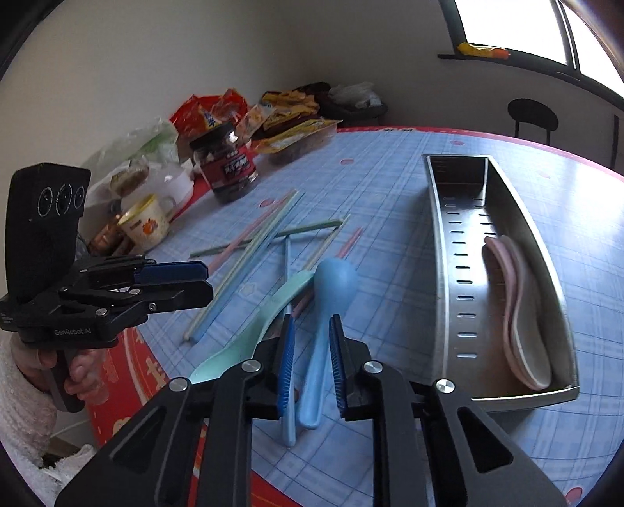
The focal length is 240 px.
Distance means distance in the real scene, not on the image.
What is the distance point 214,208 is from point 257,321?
32.4 cm

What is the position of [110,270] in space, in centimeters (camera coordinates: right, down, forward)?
(-15.1, 0.9, 13.4)

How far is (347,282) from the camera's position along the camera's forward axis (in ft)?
0.608

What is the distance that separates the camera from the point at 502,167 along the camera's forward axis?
0.262 metres

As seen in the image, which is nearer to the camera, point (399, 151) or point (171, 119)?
point (399, 151)

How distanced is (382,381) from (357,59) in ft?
4.515

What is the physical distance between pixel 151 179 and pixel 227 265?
368 mm

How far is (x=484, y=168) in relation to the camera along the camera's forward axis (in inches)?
9.09

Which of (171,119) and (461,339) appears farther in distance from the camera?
(171,119)

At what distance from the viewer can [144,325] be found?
247 mm

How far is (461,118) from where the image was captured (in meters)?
0.839

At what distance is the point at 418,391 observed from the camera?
0.070 meters

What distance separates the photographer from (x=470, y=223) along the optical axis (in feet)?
0.687

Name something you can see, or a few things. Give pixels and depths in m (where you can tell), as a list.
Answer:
- blue spoon (335, 279): 0.185 m
- yellow-rimmed mug (146, 226): 0.367 m
- tray (448, 273)

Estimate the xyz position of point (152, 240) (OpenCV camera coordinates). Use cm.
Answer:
(-30.3, -3.6, 38.8)

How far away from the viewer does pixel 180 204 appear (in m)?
0.482

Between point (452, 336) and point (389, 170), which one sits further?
point (389, 170)

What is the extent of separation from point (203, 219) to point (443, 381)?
1.433 ft
